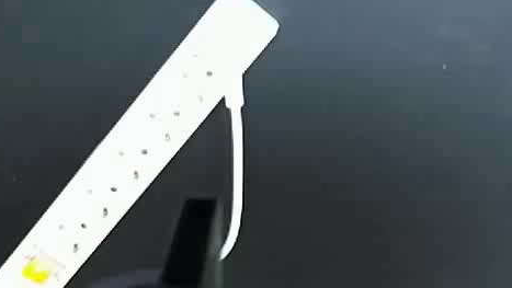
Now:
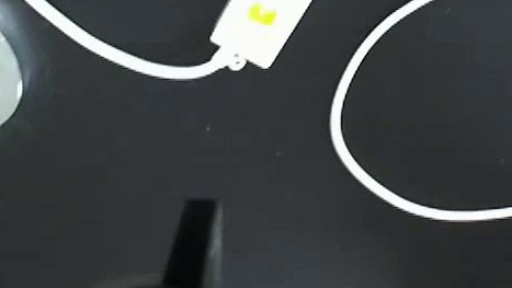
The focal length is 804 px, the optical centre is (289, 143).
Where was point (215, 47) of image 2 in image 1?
out of view
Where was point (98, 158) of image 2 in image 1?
out of view
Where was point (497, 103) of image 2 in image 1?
out of view
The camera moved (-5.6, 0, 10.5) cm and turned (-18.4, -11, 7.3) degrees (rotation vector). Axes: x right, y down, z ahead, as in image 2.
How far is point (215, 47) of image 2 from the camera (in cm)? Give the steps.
Same point in image 1: out of view, so can't triangulate
Estimated depth ≈ 64.9 cm
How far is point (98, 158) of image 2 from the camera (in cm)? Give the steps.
Same point in image 1: out of view, so can't triangulate
Estimated depth ≈ 73.9 cm
